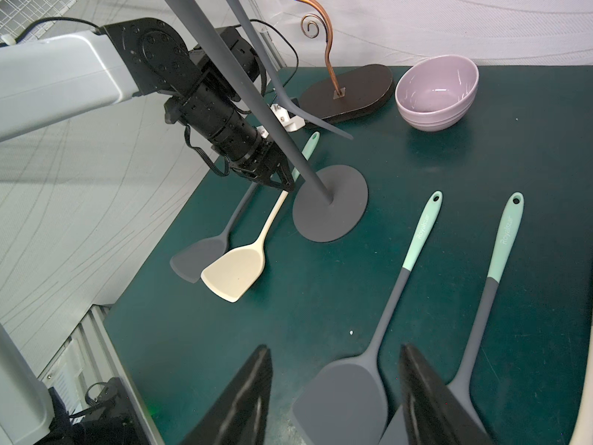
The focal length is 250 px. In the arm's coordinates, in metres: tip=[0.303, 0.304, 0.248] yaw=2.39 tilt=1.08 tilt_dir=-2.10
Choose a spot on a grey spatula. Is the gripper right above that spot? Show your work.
Grey spatula: pixel (509, 226)
Where the gripper would land: (412, 379)
Gap right in the picture ≈ 0.139 m
Gap up in the picture ≈ 0.146 m
Picture right, in the arm's axes = (cos(yaw), sin(yaw)) = (cos(2.39), sin(2.39)) = (-0.731, 0.683)
Picture up, in the arm's axes = (-sin(yaw), cos(yaw)) = (-0.683, -0.731)
Move = gap right · picture right + gap up · picture up = 0.139 · (-0.731, 0.683) + 0.146 · (-0.683, -0.731) = (-0.201, -0.012) m
Goal = tip + move = (0.303, 0.304) + (-0.201, -0.012) = (0.102, 0.292) m
Distance to move = √((-0.201)² + (-0.012)²) = 0.201 m
Lined up (within 0.02 m)? 0.201 ≥ 0.02, so no
